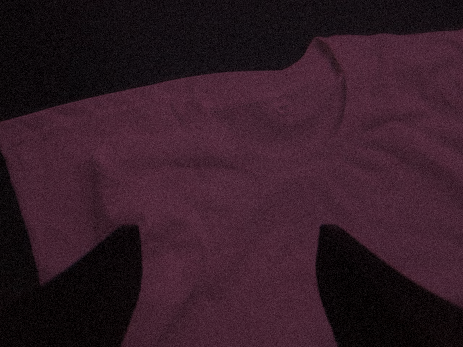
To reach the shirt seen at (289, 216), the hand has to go right.
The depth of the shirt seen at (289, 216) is 0.32 m.
